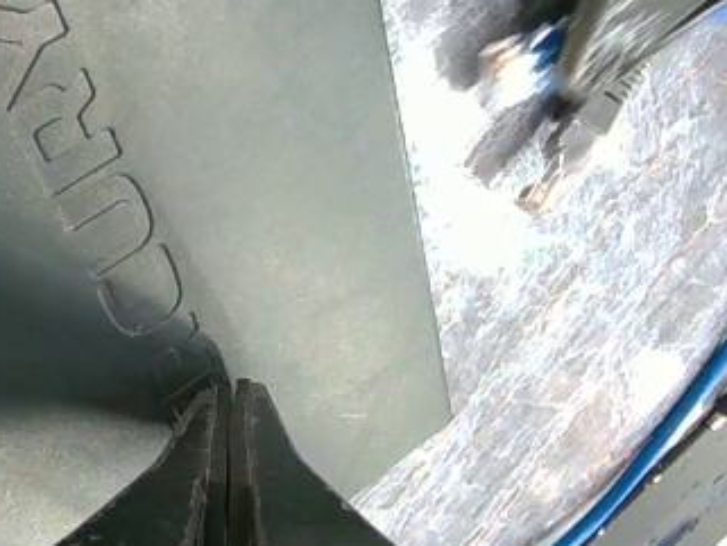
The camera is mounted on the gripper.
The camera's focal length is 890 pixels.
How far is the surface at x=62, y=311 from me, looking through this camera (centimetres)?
12 centimetres.
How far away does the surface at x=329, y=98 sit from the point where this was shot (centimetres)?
13 centimetres.
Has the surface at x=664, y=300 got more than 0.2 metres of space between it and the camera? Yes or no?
Yes.
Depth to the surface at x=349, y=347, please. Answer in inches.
6 inches.
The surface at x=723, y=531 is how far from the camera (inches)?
18 inches.
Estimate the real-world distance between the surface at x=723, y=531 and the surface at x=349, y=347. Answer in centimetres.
36 centimetres.
